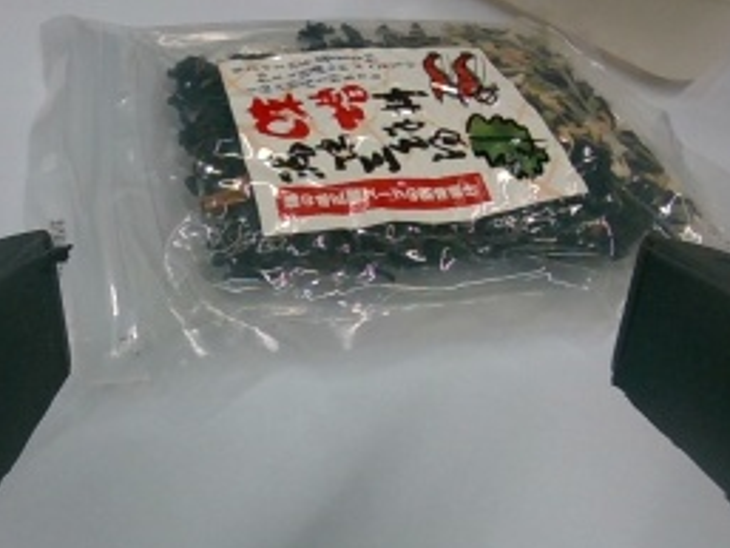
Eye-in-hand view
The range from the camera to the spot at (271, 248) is 19.8 cm.
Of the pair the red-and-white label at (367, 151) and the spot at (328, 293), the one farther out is the red-and-white label at (367, 151).
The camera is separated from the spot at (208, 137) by 22.4 cm.
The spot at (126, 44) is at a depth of 27.1 cm.
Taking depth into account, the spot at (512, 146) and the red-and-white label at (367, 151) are 5.6 cm apart.
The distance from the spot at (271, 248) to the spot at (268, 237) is 0.4 cm.
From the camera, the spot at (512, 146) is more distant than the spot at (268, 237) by 4.4 cm.
